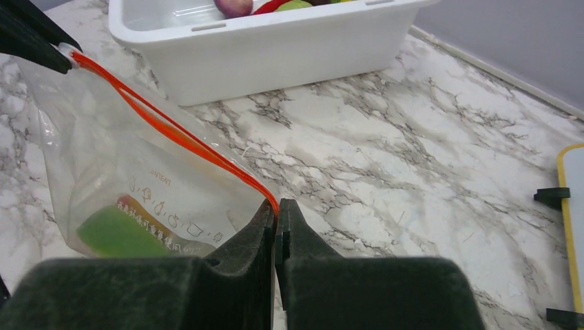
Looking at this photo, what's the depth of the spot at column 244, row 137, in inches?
Around 17.0 in
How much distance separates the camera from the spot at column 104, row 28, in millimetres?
Around 559 mm
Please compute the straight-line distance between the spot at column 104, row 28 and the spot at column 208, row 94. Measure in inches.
Around 12.0 in
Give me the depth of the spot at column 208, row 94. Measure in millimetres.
Around 438 mm
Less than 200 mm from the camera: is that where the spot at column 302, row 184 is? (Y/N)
N
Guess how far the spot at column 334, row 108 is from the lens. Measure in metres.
Around 0.465 m
